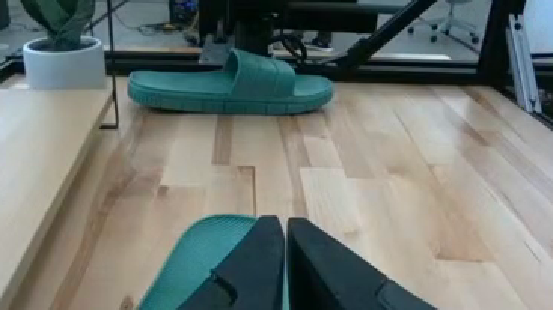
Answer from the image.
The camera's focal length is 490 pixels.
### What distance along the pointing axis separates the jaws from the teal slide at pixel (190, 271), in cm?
It's 14.0 cm.

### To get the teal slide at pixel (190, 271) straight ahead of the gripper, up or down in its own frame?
Go down.

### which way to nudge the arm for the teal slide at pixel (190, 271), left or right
Left for the teal slide at pixel (190, 271).

